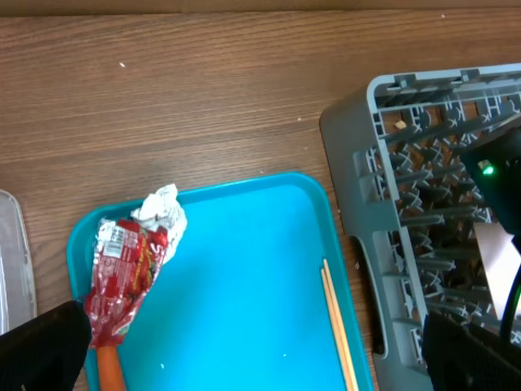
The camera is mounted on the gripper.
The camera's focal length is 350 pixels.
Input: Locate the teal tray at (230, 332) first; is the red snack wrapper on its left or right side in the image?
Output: left
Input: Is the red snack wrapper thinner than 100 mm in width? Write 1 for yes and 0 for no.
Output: 1
